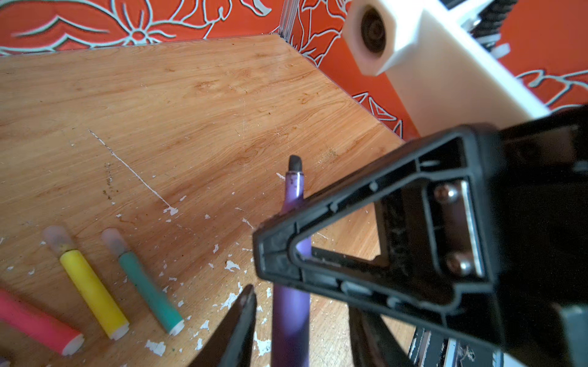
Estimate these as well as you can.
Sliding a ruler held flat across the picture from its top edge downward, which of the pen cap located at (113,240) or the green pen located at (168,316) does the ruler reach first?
the pen cap
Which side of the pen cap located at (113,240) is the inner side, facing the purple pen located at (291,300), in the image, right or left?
right
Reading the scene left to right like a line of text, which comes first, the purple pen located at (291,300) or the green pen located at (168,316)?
the green pen
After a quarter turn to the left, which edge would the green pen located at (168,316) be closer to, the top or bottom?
bottom
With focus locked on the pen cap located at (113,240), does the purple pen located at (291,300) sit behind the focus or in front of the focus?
in front of the focus
